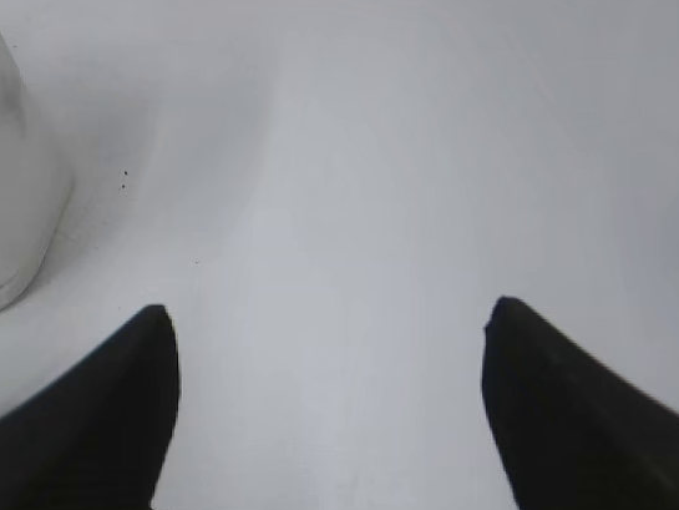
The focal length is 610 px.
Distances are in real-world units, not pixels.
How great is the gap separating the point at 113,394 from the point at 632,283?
351mm

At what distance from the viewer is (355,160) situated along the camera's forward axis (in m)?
0.427

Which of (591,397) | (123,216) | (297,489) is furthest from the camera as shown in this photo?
(123,216)

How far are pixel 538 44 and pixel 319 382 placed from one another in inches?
13.15

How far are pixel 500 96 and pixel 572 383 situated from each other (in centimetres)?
40.6

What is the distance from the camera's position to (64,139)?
0.443 meters

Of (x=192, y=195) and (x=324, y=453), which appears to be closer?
(x=324, y=453)

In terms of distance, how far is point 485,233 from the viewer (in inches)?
15.44

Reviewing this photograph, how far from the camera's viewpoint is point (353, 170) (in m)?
0.422

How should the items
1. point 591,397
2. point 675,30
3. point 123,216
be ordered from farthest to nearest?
1. point 675,30
2. point 123,216
3. point 591,397

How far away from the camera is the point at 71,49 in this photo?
1.637 feet

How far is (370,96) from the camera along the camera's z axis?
1.516 feet

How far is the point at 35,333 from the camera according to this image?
36.1 cm

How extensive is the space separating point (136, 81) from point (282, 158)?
146 mm

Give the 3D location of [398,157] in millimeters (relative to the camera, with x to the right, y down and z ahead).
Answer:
(41, -69, 428)

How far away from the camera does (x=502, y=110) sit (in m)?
0.452

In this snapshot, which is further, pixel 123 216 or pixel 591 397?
pixel 123 216

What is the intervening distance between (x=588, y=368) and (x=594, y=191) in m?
0.349

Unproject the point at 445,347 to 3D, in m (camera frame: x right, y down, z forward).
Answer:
(0.060, 0.052, 0.350)

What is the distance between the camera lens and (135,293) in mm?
373

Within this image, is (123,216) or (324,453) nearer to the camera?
(324,453)

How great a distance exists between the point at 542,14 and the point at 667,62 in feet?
0.351

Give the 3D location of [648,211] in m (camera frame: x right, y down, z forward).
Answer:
(0.202, -0.029, 0.400)
